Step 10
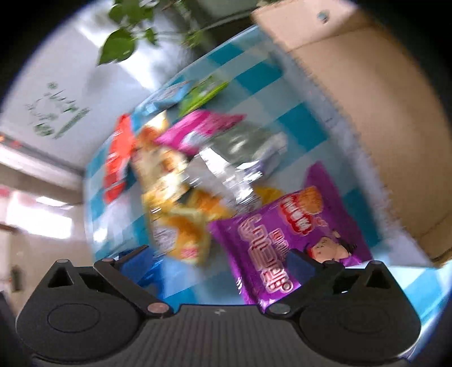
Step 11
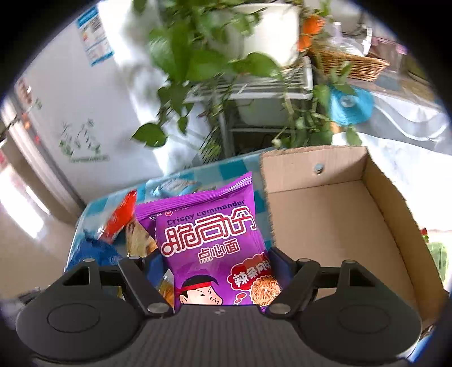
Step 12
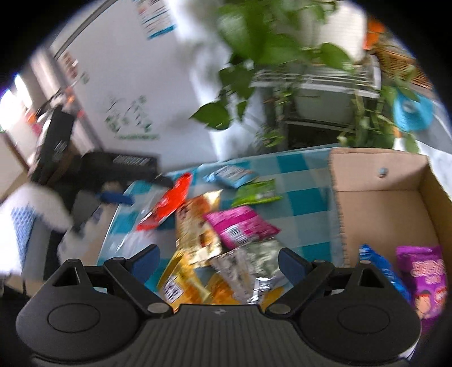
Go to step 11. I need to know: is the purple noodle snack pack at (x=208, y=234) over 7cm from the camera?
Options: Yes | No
Yes
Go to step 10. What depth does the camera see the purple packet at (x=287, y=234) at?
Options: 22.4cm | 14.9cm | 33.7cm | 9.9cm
14.9cm
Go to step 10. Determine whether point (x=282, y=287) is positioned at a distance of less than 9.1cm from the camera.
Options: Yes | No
No
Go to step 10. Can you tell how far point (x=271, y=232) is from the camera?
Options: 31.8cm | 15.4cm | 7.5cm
15.4cm
